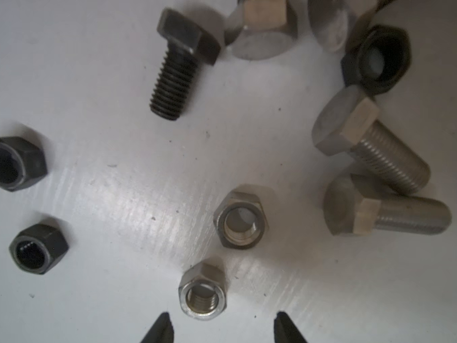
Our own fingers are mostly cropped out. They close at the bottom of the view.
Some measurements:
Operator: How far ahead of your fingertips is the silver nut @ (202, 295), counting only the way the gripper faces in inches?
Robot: 1.0
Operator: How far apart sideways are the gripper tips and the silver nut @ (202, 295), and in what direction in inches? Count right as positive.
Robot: -0.4
